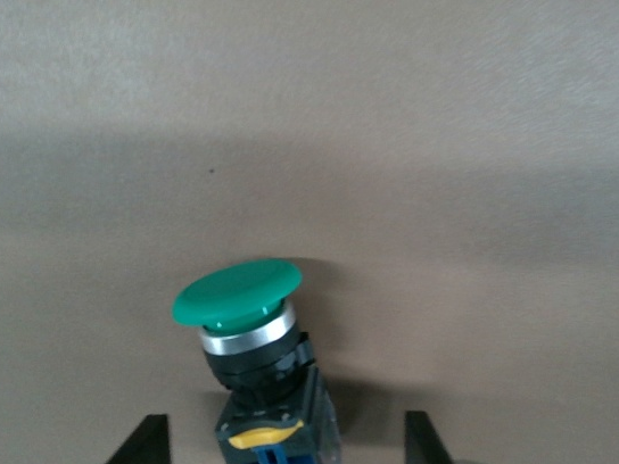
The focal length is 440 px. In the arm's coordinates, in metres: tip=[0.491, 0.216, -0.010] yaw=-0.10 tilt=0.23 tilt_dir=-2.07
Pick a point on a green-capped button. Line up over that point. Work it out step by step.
Green-capped button: pixel (233, 300)
Spot straight below the gripper: (288, 426)
Error right in the picture ~ -0.010 m
Error up in the picture ~ 0.060 m
Picture right, in the arm's axes = (cos(yaw), sin(yaw)) = (cos(-0.10), sin(-0.10)) = (0.995, -0.100)
Picture up, in the arm's axes = (-sin(yaw), cos(yaw)) = (0.100, 0.995)
Move = error right * picture right + error up * picture up = -0.010 * (0.995, -0.100) + 0.060 * (0.100, 0.995) = (-0.004, 0.061) m
Target = tip + move = (0.491, 0.216) + (-0.004, 0.061) = (0.487, 0.277) m
Distance to move = sqrt((-0.004)**2 + 0.061**2) = 0.061 m
Lined up to begin with (within 0.02 m)? 0.061 >= 0.02, so no
